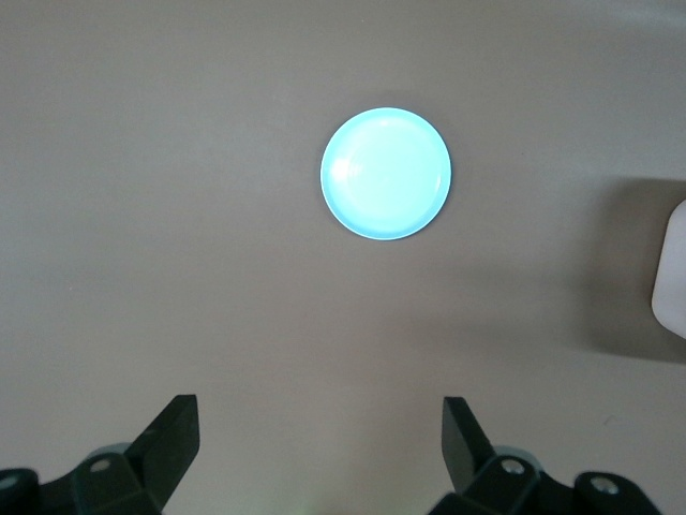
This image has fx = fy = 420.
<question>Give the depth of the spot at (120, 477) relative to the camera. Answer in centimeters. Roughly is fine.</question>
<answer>10 cm</answer>
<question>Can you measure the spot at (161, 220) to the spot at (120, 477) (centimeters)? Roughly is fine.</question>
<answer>62 cm</answer>
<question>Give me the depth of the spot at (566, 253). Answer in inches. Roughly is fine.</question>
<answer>24 in</answer>
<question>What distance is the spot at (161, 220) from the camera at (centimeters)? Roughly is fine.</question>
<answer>66 cm</answer>
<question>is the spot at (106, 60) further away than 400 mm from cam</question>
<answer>yep</answer>
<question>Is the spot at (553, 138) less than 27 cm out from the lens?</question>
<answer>nope</answer>
